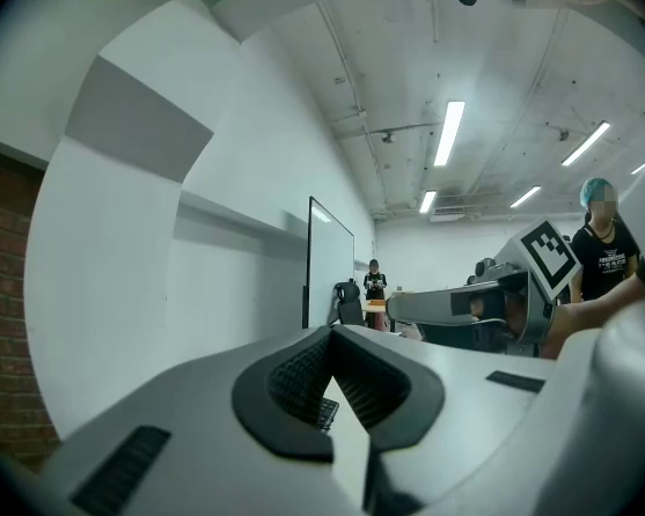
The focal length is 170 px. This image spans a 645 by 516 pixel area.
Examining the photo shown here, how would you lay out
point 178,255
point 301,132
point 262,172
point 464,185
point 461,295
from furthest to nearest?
point 464,185 > point 301,132 > point 262,172 > point 178,255 > point 461,295

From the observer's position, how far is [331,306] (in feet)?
4.386

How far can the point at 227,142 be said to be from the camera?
0.620 meters

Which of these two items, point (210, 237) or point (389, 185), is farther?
point (389, 185)

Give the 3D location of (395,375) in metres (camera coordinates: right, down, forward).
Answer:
(0.030, 0.050, 0.064)

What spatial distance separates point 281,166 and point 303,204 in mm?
334

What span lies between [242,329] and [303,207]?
0.905m

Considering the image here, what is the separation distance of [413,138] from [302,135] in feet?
6.341

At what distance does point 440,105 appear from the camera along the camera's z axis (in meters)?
1.421

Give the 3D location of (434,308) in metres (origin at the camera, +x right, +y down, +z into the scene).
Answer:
(0.096, 0.045, 0.133)

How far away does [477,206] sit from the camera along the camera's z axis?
3.612 meters

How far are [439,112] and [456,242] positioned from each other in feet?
12.583

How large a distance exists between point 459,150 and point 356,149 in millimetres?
1901

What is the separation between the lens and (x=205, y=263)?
0.720m

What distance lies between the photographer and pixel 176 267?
0.595 metres

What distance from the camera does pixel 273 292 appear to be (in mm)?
1162

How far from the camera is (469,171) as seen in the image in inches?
106.87

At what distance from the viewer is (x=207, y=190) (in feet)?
1.869

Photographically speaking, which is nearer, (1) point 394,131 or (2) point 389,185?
(1) point 394,131

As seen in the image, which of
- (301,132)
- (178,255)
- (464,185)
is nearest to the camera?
(178,255)

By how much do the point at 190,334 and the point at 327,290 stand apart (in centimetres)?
87.9

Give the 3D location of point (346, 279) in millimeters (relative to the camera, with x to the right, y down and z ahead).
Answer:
(244, 218, 1750)

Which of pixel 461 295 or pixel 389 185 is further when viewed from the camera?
pixel 389 185
